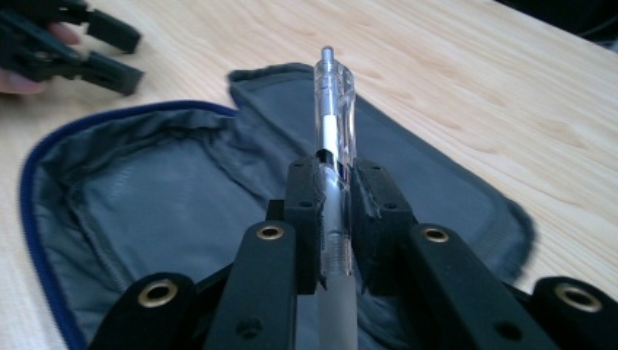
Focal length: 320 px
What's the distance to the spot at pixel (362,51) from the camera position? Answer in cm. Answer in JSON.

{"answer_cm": 31.6}

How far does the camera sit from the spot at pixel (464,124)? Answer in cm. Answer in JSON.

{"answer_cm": 26.2}

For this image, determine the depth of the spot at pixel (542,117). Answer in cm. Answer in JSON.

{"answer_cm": 27.3}

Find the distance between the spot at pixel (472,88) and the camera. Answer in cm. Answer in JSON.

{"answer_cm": 29.1}

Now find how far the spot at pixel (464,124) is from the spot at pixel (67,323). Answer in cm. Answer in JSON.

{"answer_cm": 29.2}

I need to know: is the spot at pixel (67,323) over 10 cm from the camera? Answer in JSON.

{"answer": true}

